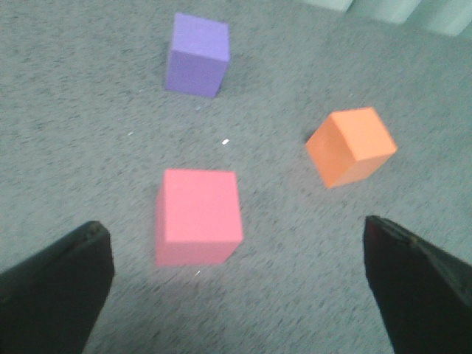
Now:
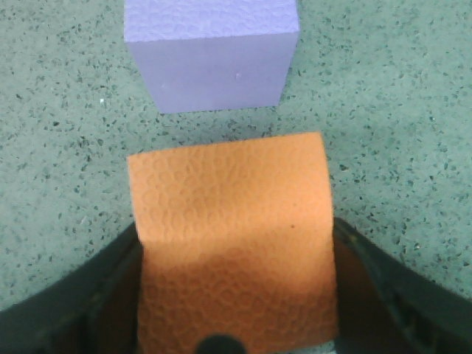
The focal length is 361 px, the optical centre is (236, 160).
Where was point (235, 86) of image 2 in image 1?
[199, 81]
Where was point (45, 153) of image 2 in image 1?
[109, 92]
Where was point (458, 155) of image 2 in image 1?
[279, 129]
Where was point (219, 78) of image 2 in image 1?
[194, 75]
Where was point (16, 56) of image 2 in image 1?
[98, 54]
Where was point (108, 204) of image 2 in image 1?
[137, 116]
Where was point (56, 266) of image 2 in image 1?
[112, 133]
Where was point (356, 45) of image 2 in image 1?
[246, 85]
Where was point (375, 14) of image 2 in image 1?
[254, 77]
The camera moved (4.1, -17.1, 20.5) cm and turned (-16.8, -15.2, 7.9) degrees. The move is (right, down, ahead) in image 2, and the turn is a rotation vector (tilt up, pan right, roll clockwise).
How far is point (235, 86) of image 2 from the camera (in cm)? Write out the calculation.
Match in image 1: (199, 81)
Lens distortion: small
Without the rotation = (199, 81) rotated by (16.8, 15.2, -7.9) degrees = (277, -42)
Disparity in y = -42 − 86 = -128 px
Pixels from centre = -42 − 160 = -202 px
Depth = (focal length × move down − pixels from centre × move ahead) / disparity = (361 × (-17.1) − (-202) × 20.5) / (-128) = (-6173.1 − (-4141)) / (-128) = -2032.1 / (-128) = 15.9 cm
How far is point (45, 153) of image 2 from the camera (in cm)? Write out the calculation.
Match in image 1: (109, 92)
Lens distortion: small
Without the rotation = (109, 92) rotated by (16.8, 15.2, -7.9) degrees = (187, -7)
Disparity in y = -7 − 153 = -160 px
Pixels from centre = -7 − 160 = -167 px
Depth = (focal length × move down − pixels from centre × move ahead) / disparity = (361 × (-17.1) − (-167) × 20.5) / (-160) = (-6173.1 − (-3423.5)) / (-160) = -2749.6 / (-160) = 17.2 cm
